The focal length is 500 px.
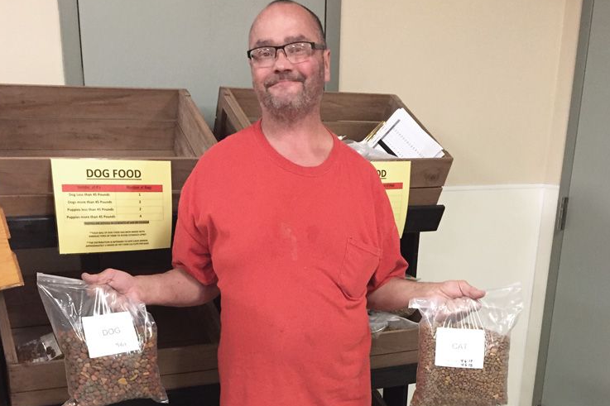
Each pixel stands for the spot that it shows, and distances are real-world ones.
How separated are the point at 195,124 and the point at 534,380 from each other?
1.91 meters

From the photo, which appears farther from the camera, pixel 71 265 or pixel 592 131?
pixel 592 131

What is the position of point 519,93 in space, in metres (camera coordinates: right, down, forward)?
(0.86, -0.44, 1.98)

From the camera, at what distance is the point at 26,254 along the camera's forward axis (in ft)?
4.89

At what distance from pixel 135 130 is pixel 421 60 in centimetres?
106

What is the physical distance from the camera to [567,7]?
6.37ft

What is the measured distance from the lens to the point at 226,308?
1.05m

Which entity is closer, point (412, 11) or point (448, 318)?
point (448, 318)

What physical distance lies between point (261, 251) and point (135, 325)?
0.98ft

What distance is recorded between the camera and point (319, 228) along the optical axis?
1.03 meters

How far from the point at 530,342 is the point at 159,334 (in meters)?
1.65

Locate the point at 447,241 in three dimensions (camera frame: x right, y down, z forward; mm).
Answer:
(579, 155, 2010)

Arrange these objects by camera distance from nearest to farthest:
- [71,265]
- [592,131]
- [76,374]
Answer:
[76,374], [71,265], [592,131]

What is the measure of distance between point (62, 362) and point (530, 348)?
6.36ft

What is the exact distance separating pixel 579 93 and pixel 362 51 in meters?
0.88

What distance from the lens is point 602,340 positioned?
189 centimetres

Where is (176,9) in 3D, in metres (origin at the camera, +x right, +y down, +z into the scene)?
(-0.40, -0.60, 1.55)

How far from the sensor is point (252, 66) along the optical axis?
106cm

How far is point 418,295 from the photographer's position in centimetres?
115

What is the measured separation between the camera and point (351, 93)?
1521mm

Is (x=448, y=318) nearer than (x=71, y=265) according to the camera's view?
Yes

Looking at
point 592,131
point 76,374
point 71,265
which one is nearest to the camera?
point 76,374

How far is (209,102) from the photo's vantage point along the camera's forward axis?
1640mm
